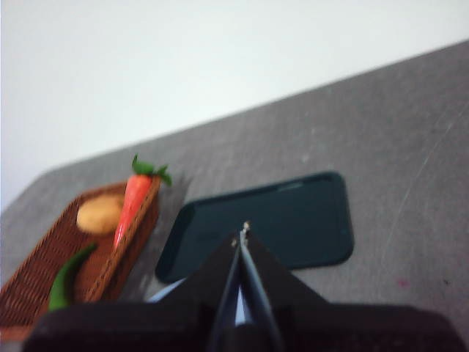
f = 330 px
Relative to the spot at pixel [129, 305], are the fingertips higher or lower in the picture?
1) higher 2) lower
1
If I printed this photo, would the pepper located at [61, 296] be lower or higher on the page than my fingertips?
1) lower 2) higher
1
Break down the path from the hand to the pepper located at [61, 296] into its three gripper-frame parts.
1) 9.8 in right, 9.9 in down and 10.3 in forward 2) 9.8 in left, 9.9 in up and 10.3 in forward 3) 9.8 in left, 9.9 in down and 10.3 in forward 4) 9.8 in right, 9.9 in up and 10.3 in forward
3
